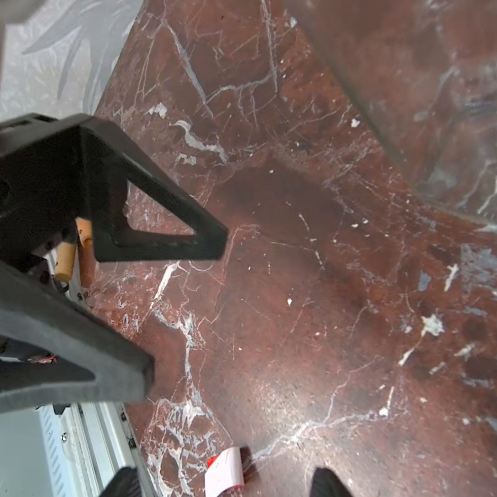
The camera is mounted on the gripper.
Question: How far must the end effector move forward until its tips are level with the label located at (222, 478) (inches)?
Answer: 3.4

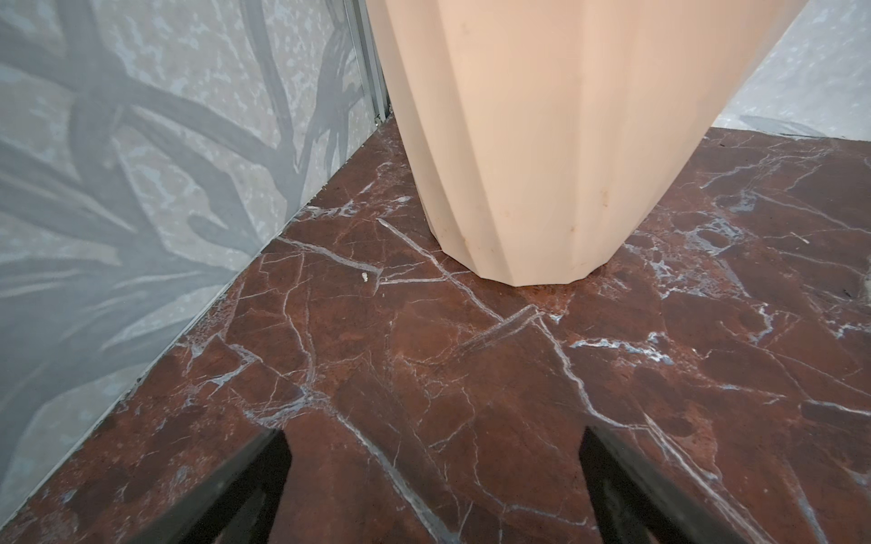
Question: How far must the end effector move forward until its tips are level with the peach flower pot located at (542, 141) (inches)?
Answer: 2.6

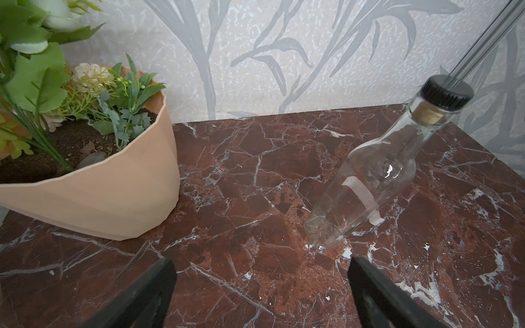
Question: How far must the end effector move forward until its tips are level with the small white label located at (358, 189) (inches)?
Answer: 4.0

